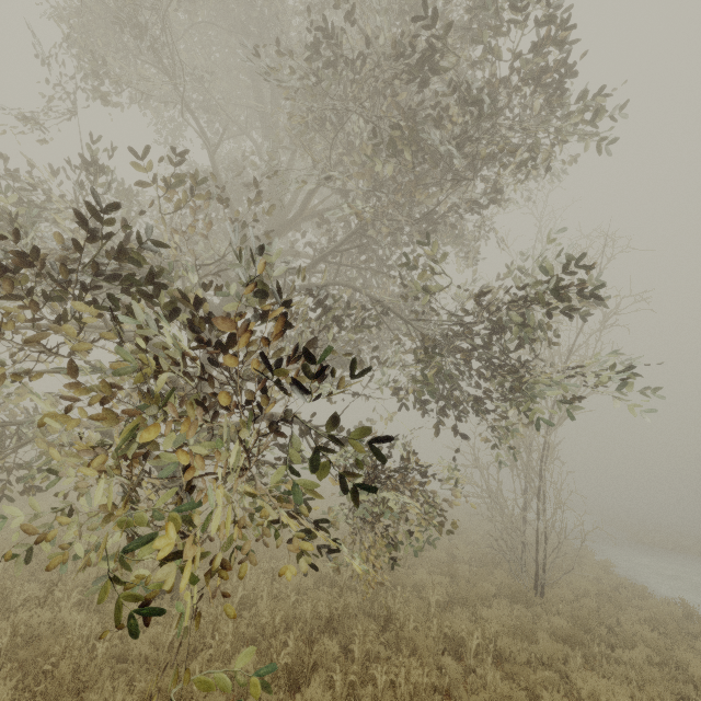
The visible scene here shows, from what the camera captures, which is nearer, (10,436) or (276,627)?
(276,627)

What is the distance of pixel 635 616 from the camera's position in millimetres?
9961

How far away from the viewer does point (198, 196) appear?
4566 mm

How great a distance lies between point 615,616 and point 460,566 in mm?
4147

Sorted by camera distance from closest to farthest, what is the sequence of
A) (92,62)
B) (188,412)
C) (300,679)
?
(188,412) → (300,679) → (92,62)

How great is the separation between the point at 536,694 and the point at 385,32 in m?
11.2

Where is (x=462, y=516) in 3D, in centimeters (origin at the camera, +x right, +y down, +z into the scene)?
(692, 1023, 2161)

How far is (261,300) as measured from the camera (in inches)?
142

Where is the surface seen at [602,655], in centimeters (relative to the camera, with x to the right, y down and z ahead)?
(554, 669, 769)

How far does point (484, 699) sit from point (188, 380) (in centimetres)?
638

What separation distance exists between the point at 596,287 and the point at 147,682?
7021 millimetres

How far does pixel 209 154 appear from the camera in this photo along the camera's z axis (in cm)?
841

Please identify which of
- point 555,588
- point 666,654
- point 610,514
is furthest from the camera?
point 610,514

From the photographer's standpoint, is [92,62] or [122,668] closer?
[122,668]

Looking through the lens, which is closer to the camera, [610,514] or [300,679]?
[300,679]

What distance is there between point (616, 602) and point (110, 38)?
2001 cm

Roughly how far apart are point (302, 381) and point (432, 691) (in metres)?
5.32

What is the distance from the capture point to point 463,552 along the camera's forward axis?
13547mm

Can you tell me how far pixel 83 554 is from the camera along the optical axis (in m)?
3.71

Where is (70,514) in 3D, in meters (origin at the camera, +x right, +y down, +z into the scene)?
(-3.16, 1.85, 3.96)

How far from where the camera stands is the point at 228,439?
227 cm

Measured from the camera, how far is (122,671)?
16.5 ft
